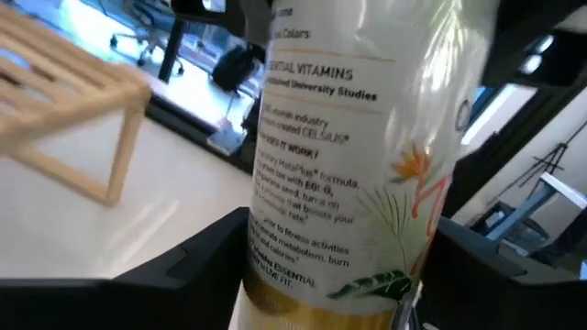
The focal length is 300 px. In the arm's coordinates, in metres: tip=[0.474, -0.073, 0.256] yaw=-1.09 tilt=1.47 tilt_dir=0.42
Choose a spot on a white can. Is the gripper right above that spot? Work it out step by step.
White can: at (376, 60)
Spot straight below the gripper: below the picture
Error right in the picture ≈ -0.024 m
Error up in the picture ≈ -0.025 m (measured parallel to the ground, though from here the point appears above the landing spot)
Picture right, in the arm's axes = (cos(yaw), sin(yaw)) = (cos(-1.09), sin(-1.09)) = (0.462, -0.887)
Picture up, in the arm's axes = (-sin(yaw), cos(yaw)) = (0.887, 0.462)
Move = error right · picture right + error up · picture up = -0.024 · (0.462, -0.887) + (-0.025) · (0.887, 0.462) = (-0.033, 0.010) m
Goal = tip + move = (0.474, -0.073) + (-0.033, 0.010) = (0.441, -0.063) m
Length of the move = √((-0.033)² + 0.010²) = 0.034 m
Lined up (within 0.02 m)? 0.034 ≥ 0.02, so no
